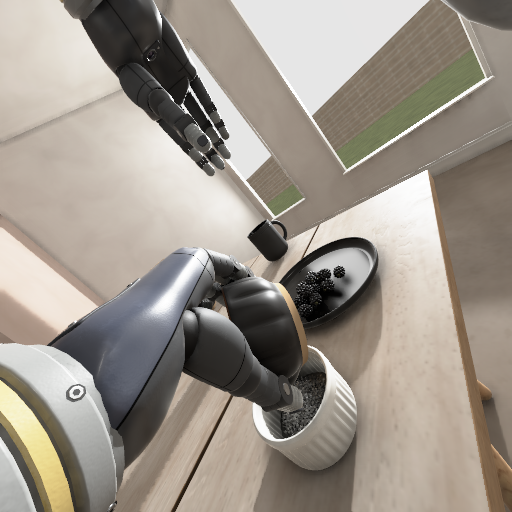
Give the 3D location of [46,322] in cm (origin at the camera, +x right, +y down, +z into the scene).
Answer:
(-116.0, 36.8, 119.2)

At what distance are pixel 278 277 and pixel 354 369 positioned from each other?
12.98 inches

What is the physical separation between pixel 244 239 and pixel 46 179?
2071mm

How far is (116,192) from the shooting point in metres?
2.277

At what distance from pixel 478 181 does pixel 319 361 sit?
1964 mm

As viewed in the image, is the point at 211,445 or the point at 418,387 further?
the point at 211,445

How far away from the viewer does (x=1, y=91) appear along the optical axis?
1.624 metres

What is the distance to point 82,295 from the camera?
6.050 ft

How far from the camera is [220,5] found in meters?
1.824

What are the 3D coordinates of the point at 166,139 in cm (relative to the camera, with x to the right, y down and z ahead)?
(-106.3, -138.4, 255.7)

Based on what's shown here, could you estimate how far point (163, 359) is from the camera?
0.237ft

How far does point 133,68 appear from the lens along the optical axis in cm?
19.5

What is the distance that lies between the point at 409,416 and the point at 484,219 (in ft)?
5.071

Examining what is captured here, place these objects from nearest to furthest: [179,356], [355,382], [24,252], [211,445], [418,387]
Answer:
[179,356], [418,387], [355,382], [211,445], [24,252]

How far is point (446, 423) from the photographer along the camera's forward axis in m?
0.147

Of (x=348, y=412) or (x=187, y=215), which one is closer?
(x=348, y=412)

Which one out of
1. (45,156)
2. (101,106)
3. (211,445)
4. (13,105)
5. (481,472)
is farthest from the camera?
(101,106)

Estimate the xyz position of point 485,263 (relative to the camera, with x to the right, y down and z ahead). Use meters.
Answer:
(1.049, 0.034, 0.984)

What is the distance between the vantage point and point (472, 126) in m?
1.592

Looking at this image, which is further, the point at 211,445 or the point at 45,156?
the point at 45,156

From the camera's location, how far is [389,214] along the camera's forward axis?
0.409 meters

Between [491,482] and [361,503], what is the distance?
7.7cm

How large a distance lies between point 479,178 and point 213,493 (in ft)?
6.964
